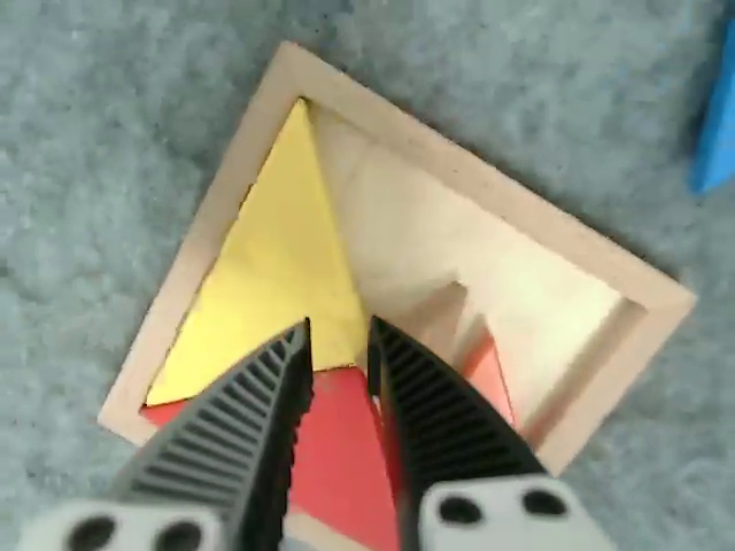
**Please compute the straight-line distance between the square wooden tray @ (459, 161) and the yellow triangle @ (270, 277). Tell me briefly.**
0.055 m

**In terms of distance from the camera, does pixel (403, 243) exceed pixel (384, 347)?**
yes

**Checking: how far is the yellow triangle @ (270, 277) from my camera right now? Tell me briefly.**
Estimated at 0.132 m.

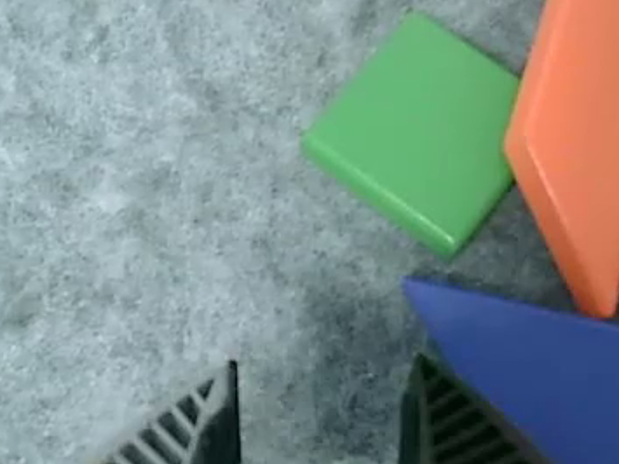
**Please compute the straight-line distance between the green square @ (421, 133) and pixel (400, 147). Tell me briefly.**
0.004 m

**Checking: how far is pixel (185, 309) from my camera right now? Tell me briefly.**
Estimated at 0.149 m.

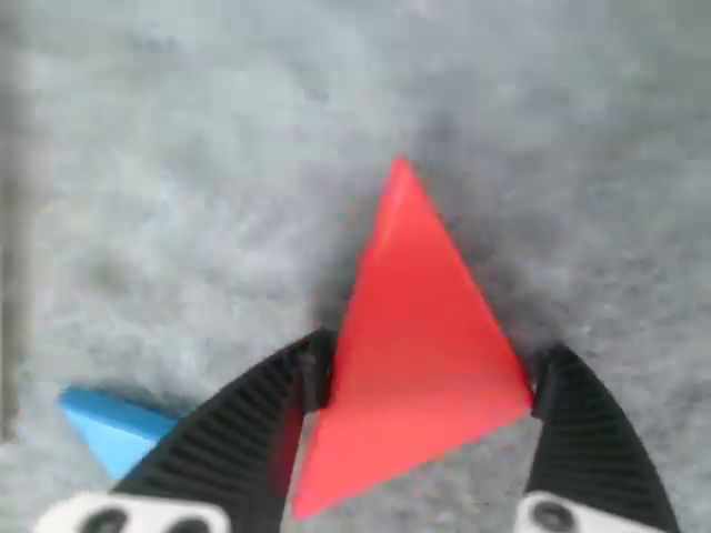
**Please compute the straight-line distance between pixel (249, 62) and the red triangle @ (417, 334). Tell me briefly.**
0.062 m

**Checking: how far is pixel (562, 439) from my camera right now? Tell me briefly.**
Estimated at 0.088 m.

